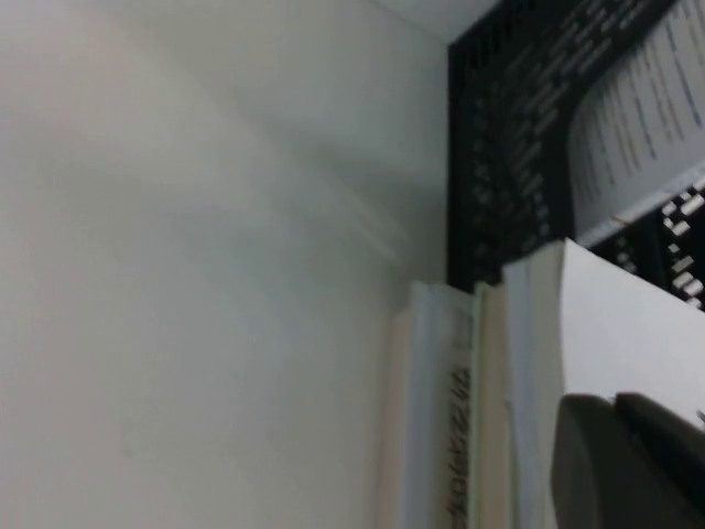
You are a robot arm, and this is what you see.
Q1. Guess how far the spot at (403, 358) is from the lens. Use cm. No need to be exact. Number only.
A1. 38

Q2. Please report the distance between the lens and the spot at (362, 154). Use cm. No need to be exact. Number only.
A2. 45

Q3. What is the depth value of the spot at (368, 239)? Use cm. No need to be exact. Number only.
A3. 42

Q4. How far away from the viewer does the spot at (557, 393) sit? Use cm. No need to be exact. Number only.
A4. 27

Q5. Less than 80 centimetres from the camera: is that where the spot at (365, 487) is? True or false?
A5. True.

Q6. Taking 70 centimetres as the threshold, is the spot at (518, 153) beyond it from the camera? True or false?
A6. False.

